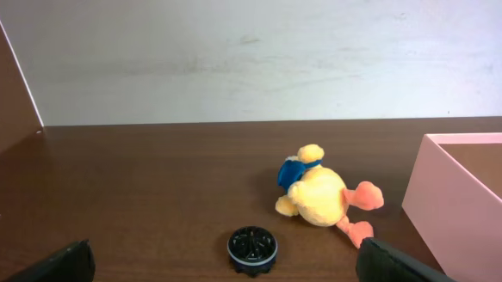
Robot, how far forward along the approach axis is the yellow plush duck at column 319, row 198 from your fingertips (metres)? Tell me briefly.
Approximately 0.18 m.
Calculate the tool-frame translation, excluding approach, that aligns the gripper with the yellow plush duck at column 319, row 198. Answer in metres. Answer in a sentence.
It's 0.10 m to the right and 0.10 m down.
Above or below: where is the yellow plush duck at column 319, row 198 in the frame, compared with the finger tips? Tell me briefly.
In the frame, the yellow plush duck at column 319, row 198 is above the finger tips.
